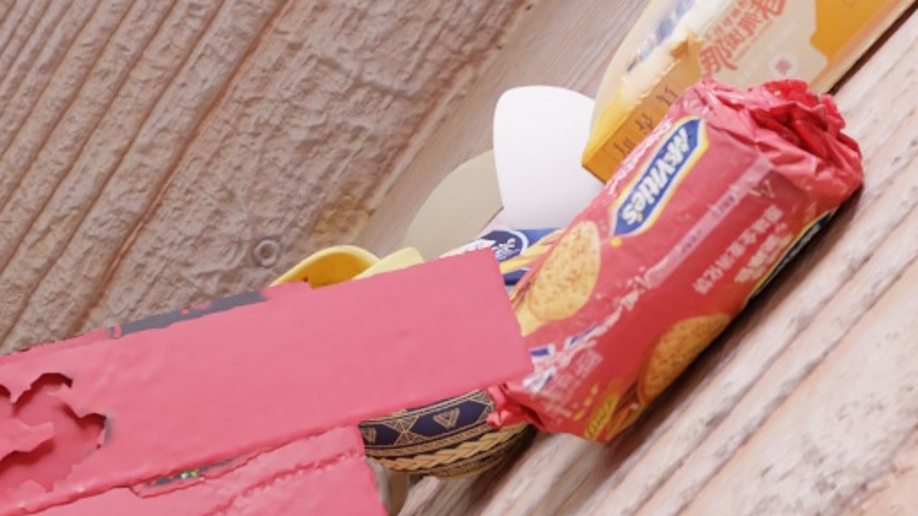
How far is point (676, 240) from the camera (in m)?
0.588
